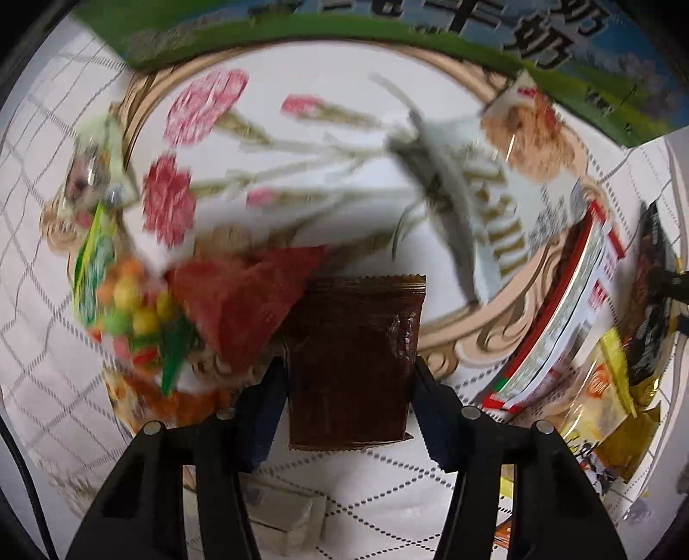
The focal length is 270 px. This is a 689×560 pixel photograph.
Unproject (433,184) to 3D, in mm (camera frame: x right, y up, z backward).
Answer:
(38, 45, -102)

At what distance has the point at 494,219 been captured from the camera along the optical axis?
99mm

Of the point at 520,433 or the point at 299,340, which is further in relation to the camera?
the point at 299,340

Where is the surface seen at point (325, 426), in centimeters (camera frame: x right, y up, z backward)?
(-0.7, -5.8, -10.2)

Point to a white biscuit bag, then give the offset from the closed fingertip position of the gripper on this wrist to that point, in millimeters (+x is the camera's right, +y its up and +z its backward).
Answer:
[508,202], offset (74, 74, 34)

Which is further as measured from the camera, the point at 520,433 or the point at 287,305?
the point at 287,305

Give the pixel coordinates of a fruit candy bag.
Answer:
[124,301]

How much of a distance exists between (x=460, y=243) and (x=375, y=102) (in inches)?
2.84

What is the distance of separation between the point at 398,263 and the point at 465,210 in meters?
0.038

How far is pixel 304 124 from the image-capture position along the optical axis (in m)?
0.096

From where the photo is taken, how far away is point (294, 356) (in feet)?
0.331

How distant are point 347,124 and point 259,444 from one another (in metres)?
0.124

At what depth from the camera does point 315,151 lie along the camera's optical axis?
100 mm

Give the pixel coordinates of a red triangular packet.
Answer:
(245, 297)

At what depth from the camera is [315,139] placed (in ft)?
0.322

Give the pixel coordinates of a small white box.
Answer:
(284, 518)

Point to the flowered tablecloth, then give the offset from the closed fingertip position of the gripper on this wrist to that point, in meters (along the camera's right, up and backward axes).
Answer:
(301, 172), offset (-0.017, 0.084, 0.028)

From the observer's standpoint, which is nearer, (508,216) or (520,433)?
(520,433)

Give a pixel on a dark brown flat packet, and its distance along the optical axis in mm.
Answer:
(353,357), 99 mm

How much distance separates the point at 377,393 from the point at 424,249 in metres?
0.063

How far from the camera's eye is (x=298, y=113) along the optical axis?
0.309ft

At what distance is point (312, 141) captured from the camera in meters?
0.099

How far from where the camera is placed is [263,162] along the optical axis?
0.101 metres
